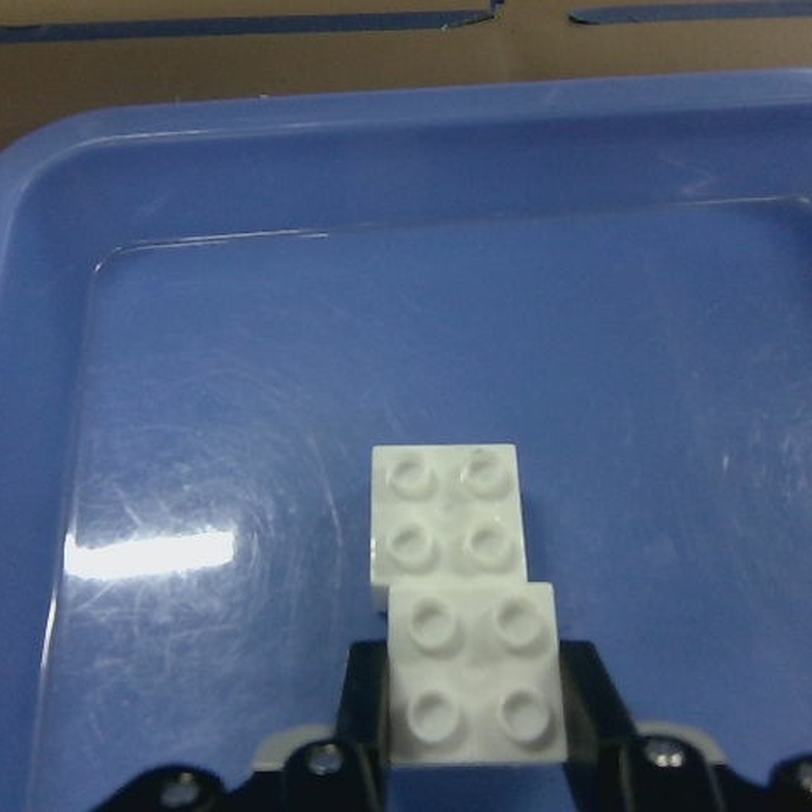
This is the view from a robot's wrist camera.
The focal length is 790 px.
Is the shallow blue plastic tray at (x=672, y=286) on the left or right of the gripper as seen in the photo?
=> right
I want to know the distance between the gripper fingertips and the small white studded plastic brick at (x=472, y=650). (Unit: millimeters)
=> 16 mm
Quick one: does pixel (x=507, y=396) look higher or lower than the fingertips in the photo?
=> higher
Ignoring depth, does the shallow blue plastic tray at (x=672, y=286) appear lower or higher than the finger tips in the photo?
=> higher
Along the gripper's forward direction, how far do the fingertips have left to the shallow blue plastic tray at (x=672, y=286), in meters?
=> 0.075 m
